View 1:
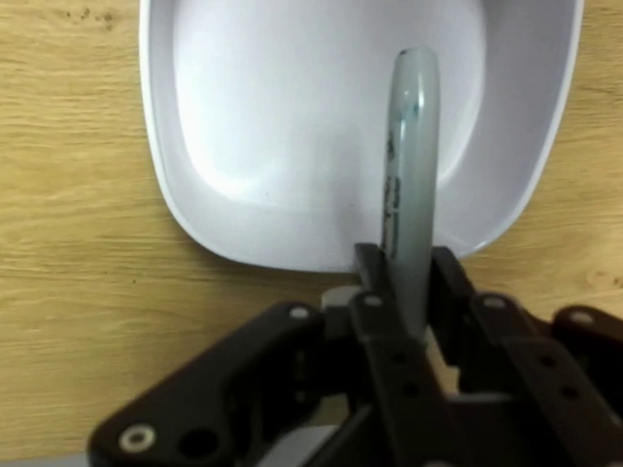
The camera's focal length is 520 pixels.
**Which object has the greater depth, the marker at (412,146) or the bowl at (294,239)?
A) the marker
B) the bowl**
B

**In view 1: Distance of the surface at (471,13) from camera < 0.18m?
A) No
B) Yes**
A

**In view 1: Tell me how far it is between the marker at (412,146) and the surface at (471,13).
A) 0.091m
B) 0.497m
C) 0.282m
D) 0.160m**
D

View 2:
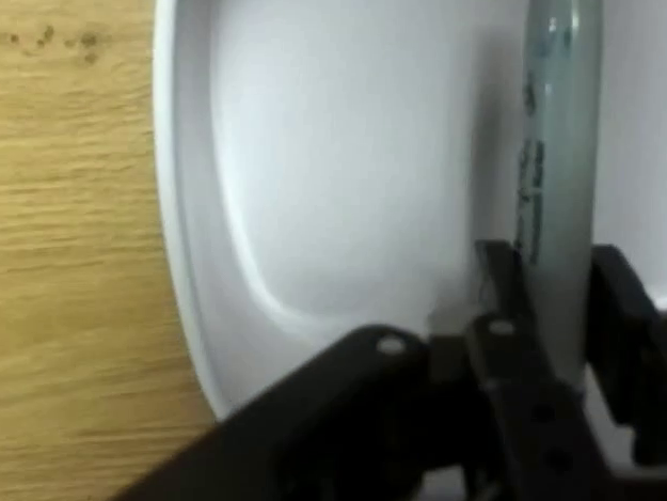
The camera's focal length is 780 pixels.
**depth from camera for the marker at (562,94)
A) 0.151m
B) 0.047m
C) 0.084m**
A

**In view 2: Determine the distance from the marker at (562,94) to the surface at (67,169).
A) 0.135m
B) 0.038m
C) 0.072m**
A

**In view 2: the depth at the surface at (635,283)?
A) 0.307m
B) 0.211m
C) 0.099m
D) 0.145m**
D

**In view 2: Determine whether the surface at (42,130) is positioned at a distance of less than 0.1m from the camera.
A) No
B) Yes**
A

